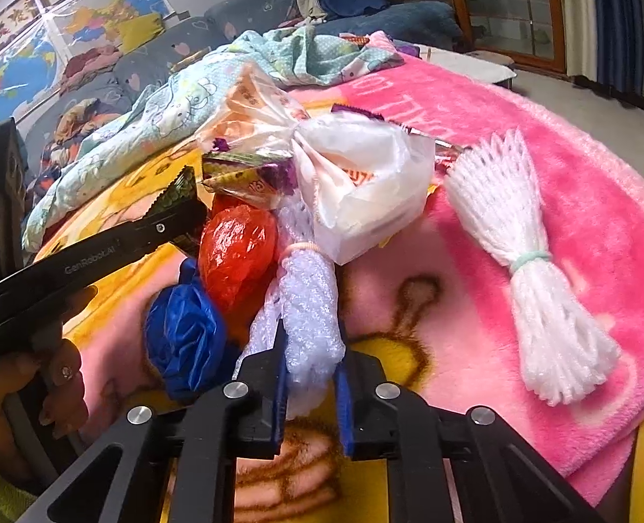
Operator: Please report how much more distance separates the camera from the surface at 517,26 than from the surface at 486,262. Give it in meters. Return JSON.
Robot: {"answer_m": 1.262}
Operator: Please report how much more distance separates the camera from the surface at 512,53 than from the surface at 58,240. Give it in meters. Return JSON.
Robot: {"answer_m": 1.138}
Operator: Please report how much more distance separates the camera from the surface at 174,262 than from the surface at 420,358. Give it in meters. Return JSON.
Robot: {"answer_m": 0.105}
